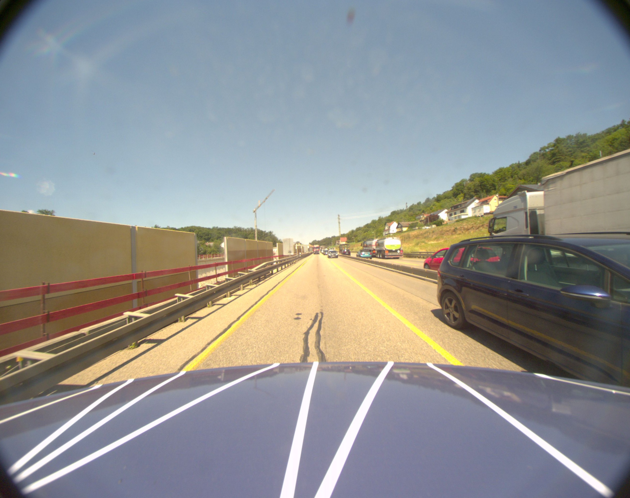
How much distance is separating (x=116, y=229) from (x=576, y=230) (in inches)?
668

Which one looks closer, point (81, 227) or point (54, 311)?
point (54, 311)

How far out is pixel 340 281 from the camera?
11.2 m

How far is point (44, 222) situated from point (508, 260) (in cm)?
1142

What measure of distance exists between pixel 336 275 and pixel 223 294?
336 inches

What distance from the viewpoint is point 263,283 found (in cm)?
1180

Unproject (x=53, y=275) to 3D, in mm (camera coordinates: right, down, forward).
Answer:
(-8038, 745, 6765)

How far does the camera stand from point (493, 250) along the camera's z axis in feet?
11.7

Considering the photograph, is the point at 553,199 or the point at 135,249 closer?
the point at 553,199

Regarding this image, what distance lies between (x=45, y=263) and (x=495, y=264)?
1114 cm

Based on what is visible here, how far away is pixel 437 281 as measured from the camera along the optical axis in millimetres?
4455

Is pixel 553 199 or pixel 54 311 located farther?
pixel 553 199

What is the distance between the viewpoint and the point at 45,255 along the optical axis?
6.59 metres

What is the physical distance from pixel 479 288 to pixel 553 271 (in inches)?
62.9

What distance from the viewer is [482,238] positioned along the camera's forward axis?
42.7 m

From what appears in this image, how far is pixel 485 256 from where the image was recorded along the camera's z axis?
3405mm

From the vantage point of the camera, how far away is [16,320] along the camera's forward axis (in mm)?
5863

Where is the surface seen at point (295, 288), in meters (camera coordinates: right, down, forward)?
(-0.94, 1.63, 9.89)

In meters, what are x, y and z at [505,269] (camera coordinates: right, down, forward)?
(2.55, 0.24, 2.99)

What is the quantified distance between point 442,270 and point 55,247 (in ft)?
36.0

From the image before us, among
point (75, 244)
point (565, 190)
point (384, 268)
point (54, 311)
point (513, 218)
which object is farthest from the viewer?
point (384, 268)

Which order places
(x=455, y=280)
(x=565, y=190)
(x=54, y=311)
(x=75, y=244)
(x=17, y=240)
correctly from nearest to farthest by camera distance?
1. (x=455, y=280)
2. (x=17, y=240)
3. (x=54, y=311)
4. (x=75, y=244)
5. (x=565, y=190)

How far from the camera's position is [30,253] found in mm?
6248
